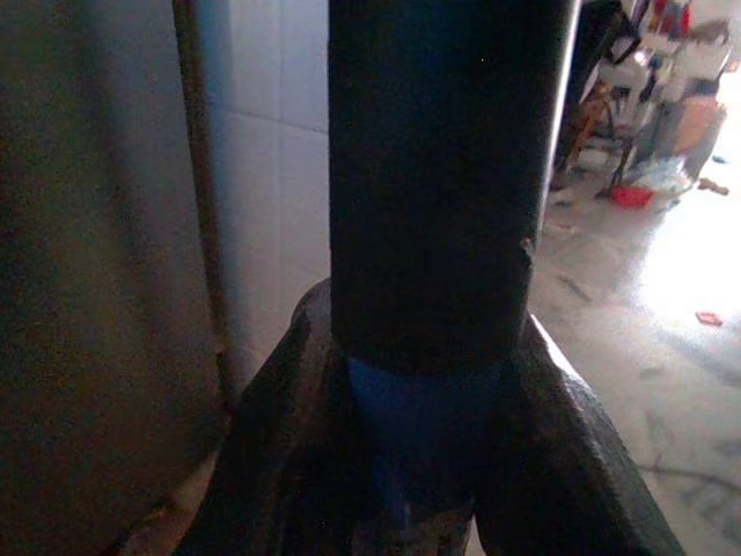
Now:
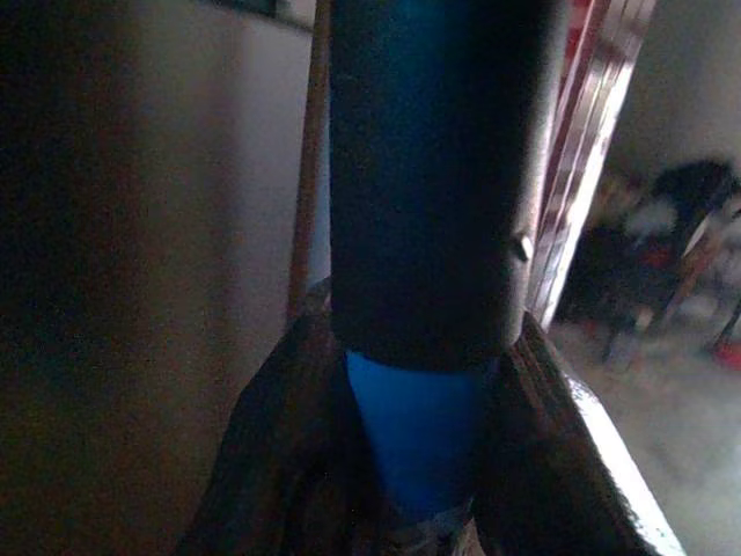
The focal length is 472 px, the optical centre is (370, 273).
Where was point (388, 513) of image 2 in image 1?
on the gripper
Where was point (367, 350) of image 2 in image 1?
on the gripper
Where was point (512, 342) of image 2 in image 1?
on the gripper
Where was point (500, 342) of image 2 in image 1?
on the gripper
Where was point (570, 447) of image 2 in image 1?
on the gripper
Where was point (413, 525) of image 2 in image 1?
on the gripper
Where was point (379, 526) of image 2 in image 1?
on the gripper
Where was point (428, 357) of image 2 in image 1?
on the gripper
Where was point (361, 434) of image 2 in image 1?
on the gripper
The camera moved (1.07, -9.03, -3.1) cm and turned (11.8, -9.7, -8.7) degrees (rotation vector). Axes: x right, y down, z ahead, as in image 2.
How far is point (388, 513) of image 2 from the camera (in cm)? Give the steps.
Same point in image 1: it moves with the camera, so can't triangulate
Depth ≈ 6.7 cm
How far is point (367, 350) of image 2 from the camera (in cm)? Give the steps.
Same point in image 1: it moves with the camera, so can't triangulate
Depth ≈ 6.0 cm
